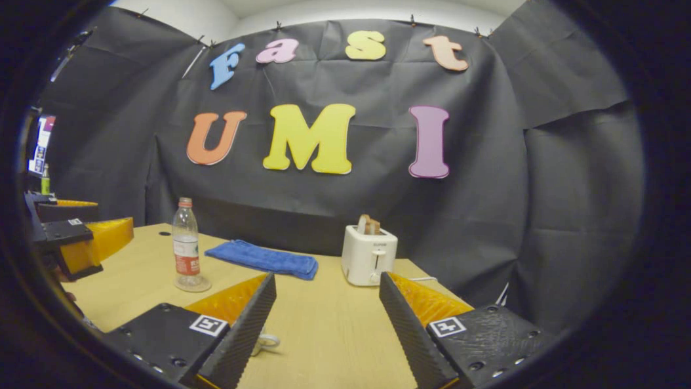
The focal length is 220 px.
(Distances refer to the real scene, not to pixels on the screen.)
Operator: How far is point (479, 298) from point (377, 226)? Answer in a sentence.
Robot: The 3D distance between point (479, 298) and point (377, 226) comes to 62.9 centimetres.
Operator: Given 200 centimetres, is point (248, 94) nearer the camera than that? Write 1 for yes and 0 for no.
Robot: 1
Operator: Please identify which of point (377, 226) and point (348, 71) is nearest the camera. Answer in a sentence.
Robot: From the camera's viewpoint, the closer of point (377, 226) and point (348, 71) is point (377, 226).
Operator: depth check: point (479, 298) beyond point (290, 27)? Write 1 for yes and 0 for no.
Robot: 0
Operator: Give me the range from the camera to point (269, 136). Answer in a sentence.
Robot: Looking through the camera, point (269, 136) is about 77.2 centimetres away.
Operator: How far is point (296, 153) located from point (348, 71)? Answer in a sentence.
Robot: A string stretched from point (296, 153) to point (348, 71) would measure 47.6 centimetres.
